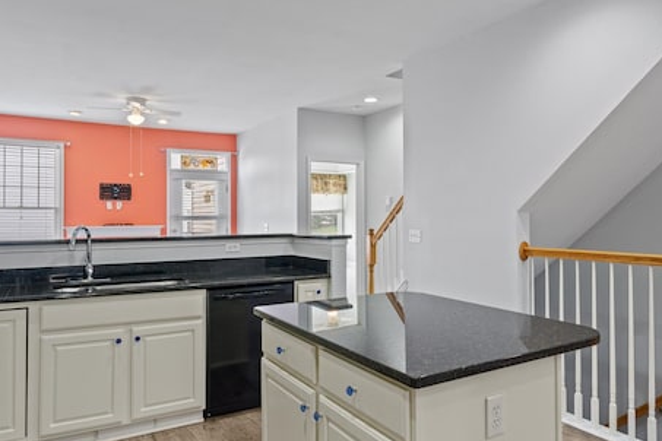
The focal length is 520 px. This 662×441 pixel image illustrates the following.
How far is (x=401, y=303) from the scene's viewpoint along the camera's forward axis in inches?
92.2

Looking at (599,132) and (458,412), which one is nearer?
(458,412)

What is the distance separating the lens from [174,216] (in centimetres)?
788

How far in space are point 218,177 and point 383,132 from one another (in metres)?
3.08

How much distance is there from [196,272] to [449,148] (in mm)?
2073

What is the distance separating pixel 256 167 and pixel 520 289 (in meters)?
4.95

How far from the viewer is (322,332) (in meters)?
1.81

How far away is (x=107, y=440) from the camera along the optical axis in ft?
10.2

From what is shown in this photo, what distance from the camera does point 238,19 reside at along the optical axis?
3.47 meters

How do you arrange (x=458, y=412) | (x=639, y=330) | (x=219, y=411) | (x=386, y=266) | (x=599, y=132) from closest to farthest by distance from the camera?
(x=458, y=412)
(x=599, y=132)
(x=219, y=411)
(x=639, y=330)
(x=386, y=266)

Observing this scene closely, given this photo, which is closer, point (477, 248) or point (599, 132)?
point (599, 132)

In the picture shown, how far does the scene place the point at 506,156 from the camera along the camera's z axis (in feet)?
10.8

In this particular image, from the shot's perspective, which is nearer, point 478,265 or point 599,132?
point 599,132

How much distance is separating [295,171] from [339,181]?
0.95 meters

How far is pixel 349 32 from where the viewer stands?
143 inches

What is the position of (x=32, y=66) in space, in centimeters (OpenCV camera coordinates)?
(-254, -132, 460)

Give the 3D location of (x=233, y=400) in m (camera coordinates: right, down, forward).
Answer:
(-0.64, 1.18, 3.42)

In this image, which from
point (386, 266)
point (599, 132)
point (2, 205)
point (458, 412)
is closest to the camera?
point (458, 412)

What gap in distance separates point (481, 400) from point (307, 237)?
2.75m

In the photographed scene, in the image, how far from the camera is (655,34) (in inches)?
97.0

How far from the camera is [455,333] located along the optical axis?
69.6 inches

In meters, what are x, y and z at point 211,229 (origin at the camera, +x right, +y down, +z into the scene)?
(-1.84, 0.15, 8.11)

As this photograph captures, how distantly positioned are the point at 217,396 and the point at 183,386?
241 millimetres
